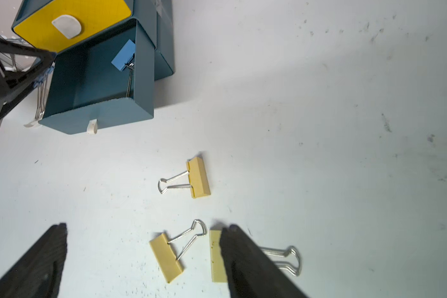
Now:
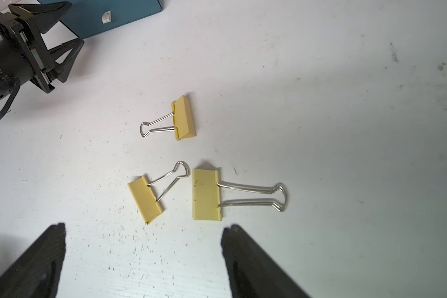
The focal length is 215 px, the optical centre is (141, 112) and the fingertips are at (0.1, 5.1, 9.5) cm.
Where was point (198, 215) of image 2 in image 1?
[217, 277]
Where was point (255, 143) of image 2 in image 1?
[266, 205]
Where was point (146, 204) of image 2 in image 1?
[167, 262]
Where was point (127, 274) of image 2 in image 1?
out of view
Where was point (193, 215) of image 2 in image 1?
[212, 277]
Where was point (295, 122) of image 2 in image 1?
[302, 185]
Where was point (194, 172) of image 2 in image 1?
[211, 232]
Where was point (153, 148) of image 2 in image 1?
[171, 204]
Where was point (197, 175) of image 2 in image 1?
[213, 236]
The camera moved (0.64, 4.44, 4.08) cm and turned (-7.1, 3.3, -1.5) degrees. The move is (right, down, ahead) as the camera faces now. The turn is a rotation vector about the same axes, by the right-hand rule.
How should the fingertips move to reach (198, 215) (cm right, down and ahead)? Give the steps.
Same point in image 1: (217, 277)
Lens distortion: small, but non-square pixels can throw off triangulation
Estimated depth ≈ 23.1 cm
Right of the camera ≈ 6.1 cm
Down from the camera ≈ 10.3 cm
Offset = (right, down, depth) - fingertips = (6.1, 10.3, 23.1) - (0.1, 5.1, 9.5) = (6.0, 5.2, 13.6) cm
Between the fingers? no
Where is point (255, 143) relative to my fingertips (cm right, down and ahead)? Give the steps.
Same point in image 1: (266, 205)
Lens distortion: small, but non-square pixels can throw off triangulation
Estimated depth ≈ 25.1 cm
Right of the camera ≈ 13.2 cm
Down from the camera ≈ 3.4 cm
Offset = (right, down, depth) - fingertips = (13.2, 3.4, 25.1) - (0.1, 5.1, 9.5) = (13.1, -1.7, 15.6) cm
Between the fingers? no
